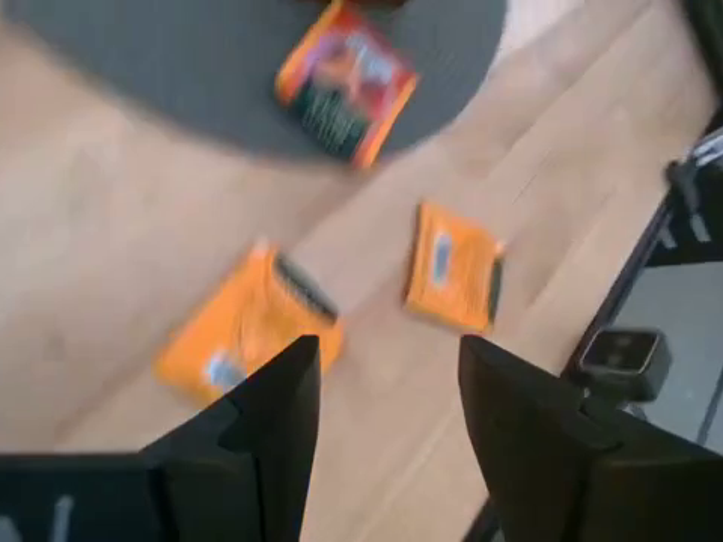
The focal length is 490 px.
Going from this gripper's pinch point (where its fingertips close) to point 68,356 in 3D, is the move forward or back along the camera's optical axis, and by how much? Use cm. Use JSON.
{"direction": "forward", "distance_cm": 7.5}

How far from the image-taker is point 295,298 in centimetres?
24.5

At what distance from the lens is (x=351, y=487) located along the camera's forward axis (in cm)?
25.4

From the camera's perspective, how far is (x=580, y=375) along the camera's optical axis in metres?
0.343

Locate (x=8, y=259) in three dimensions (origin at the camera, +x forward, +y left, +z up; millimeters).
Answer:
(177, 132, 4)

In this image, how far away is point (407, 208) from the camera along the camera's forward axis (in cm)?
29.9

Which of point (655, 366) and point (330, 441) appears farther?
point (655, 366)

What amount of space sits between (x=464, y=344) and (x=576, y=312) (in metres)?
0.331

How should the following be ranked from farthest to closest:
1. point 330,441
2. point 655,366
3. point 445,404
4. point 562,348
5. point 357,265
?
1. point 562,348
2. point 655,366
3. point 445,404
4. point 357,265
5. point 330,441

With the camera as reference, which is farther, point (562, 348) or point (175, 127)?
point (562, 348)

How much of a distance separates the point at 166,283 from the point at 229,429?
16.2 centimetres

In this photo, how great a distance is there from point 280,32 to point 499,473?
24.5cm

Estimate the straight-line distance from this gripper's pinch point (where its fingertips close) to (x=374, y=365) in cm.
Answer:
16.5

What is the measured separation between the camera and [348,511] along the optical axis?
0.251m

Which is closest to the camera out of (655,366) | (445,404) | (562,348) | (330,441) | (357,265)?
(330,441)

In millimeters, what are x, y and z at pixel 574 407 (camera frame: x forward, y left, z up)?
(72, -31, -20)

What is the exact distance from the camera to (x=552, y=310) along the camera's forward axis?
0.377 metres

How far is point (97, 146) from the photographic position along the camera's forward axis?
7.85 inches

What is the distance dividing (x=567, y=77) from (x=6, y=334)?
444 mm

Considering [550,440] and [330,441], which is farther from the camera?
[330,441]

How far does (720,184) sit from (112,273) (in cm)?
72.9

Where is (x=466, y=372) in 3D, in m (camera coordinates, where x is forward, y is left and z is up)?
(0.101, -0.022, -0.021)

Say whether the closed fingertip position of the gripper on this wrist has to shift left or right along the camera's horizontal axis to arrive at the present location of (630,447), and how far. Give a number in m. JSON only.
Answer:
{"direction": "right", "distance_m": 0.026}

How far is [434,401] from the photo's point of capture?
0.968 ft

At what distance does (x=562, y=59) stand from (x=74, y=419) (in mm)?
445

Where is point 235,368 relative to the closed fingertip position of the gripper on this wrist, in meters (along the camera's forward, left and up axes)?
(0.111, 0.064, -0.024)

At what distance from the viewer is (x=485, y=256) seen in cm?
33.5
